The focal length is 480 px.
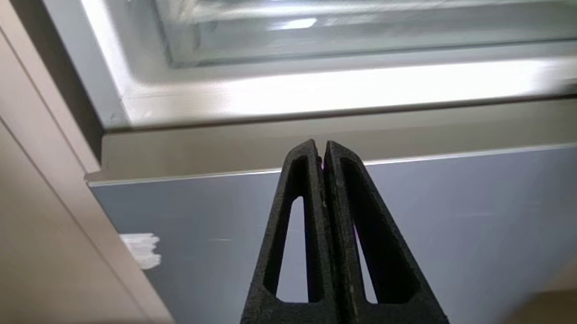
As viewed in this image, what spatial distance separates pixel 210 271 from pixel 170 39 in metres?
0.313

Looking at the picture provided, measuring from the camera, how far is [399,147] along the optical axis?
48.2 centimetres

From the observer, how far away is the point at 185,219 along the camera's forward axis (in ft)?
1.684

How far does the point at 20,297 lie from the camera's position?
835 millimetres

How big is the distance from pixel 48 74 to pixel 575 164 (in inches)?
21.21

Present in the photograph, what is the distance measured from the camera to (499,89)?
1.634 feet

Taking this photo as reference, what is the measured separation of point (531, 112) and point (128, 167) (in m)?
0.412

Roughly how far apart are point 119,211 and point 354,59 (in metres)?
0.281

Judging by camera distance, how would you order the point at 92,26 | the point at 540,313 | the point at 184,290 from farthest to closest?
1. the point at 540,313
2. the point at 184,290
3. the point at 92,26

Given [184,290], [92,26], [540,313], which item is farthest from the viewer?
[540,313]

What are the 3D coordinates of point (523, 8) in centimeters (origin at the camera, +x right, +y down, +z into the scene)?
(21.9, -14.3, 45.5)

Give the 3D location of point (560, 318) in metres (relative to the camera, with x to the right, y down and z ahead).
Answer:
(0.652, 0.376, 1.156)

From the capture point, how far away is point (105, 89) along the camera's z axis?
0.447 m

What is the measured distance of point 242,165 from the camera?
1.528ft

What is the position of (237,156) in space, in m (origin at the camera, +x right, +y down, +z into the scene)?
(-0.050, -0.005, 0.472)

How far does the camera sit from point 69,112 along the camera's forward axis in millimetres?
495

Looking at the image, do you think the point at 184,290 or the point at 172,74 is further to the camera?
the point at 184,290

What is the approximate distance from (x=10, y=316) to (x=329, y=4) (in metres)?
0.853

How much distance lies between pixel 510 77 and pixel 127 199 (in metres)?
0.400

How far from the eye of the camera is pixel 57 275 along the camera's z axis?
77.7 cm

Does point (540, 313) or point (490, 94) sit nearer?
point (490, 94)

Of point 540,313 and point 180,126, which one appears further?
point 540,313

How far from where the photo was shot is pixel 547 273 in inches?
29.26
